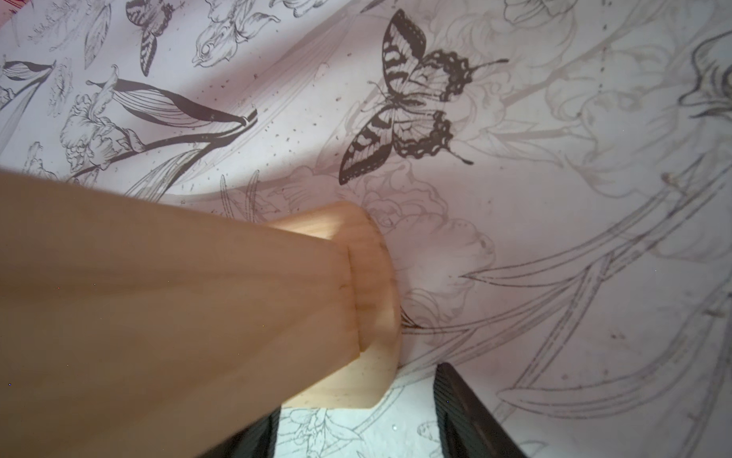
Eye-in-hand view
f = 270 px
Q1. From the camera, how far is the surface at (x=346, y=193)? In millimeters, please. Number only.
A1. 145

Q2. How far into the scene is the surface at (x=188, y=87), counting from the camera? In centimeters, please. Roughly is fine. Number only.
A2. 21

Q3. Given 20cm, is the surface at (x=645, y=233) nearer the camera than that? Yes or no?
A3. Yes

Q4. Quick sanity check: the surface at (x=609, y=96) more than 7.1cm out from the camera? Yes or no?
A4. Yes

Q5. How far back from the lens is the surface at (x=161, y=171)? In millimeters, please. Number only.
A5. 206

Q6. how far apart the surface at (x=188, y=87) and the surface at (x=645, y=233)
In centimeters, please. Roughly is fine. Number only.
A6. 28

